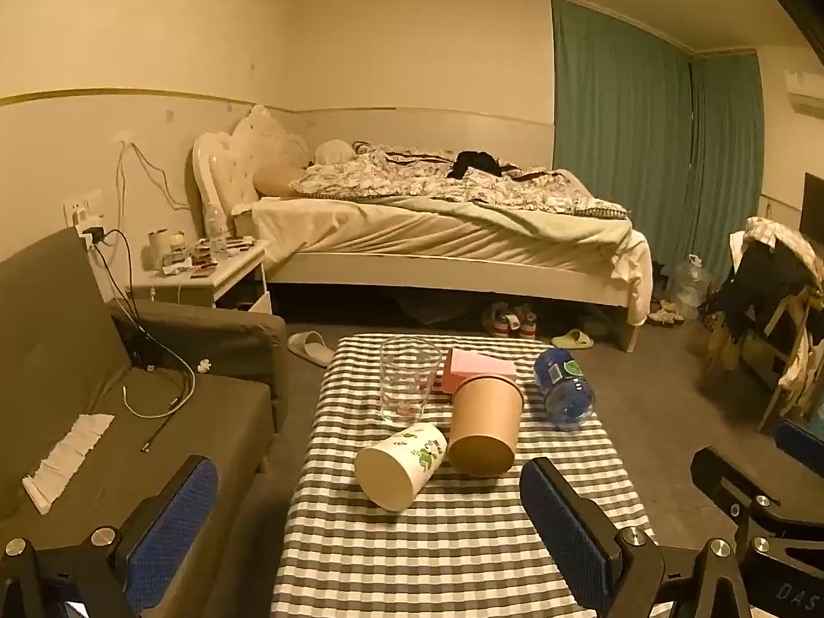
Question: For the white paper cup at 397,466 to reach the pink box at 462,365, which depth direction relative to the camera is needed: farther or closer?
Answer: farther

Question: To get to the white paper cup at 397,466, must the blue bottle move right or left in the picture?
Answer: left

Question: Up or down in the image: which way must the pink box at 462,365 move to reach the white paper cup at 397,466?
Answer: down

